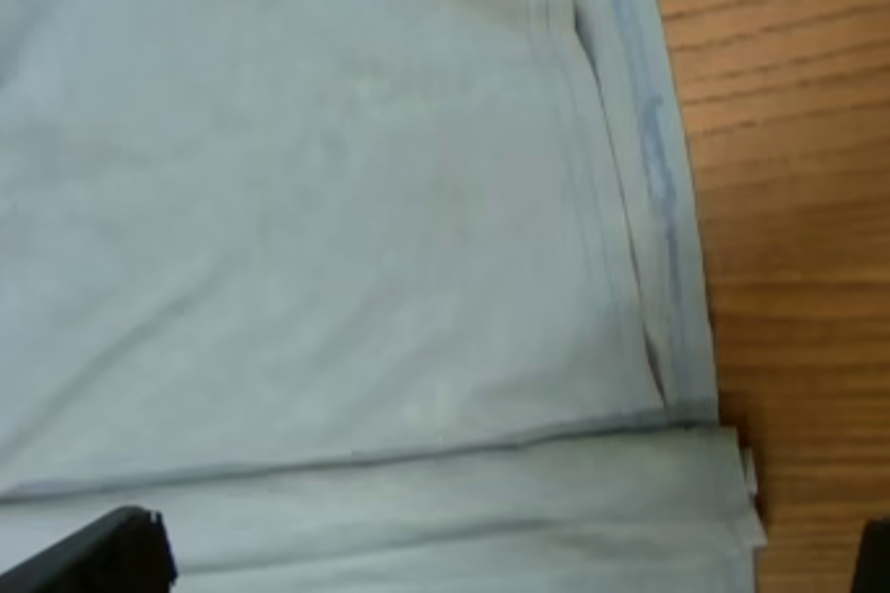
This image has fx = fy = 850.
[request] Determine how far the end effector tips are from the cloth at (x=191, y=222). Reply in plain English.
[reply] The gap from the gripper tips to the cloth at (x=191, y=222) is around 10.5 inches.
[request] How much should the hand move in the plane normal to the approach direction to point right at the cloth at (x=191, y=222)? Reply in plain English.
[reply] To line the gripper up with the cloth at (x=191, y=222) in its own frame, it should move 4.9 inches to the left and 2.2 inches down.
